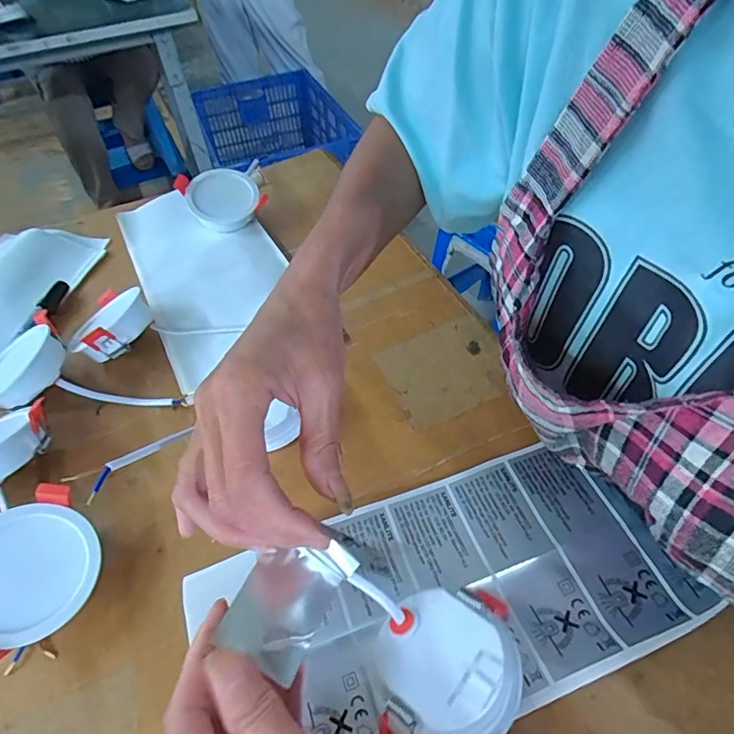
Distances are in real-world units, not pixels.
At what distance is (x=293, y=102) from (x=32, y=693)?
7.416 ft

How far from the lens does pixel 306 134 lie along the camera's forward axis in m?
2.21

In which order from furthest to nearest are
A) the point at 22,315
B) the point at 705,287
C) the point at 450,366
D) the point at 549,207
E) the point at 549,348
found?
the point at 22,315 → the point at 450,366 → the point at 549,348 → the point at 549,207 → the point at 705,287

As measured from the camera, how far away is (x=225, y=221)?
505 millimetres

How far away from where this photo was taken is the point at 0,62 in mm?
1134

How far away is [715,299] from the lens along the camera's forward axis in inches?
6.81

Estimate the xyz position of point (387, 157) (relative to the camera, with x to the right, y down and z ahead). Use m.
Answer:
(0.014, -0.148, 0.346)

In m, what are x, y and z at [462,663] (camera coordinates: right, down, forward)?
(0.044, 0.137, 0.226)

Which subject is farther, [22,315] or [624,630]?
[22,315]

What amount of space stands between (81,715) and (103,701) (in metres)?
0.01

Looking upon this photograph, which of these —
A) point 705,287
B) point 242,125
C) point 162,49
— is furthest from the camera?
point 242,125

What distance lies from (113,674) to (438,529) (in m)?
0.19

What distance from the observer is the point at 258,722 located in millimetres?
184

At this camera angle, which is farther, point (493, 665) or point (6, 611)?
point (6, 611)

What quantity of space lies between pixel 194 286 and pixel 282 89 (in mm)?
1972

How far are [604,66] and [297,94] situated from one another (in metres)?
2.21

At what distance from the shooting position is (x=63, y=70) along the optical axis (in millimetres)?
1511

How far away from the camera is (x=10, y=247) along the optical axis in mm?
502

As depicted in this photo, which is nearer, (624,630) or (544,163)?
(544,163)

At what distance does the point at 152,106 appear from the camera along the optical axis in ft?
6.23

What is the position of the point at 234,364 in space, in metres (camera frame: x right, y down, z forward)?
(-0.057, -0.001, 0.210)

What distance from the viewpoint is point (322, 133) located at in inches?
82.63

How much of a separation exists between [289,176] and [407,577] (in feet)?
1.60
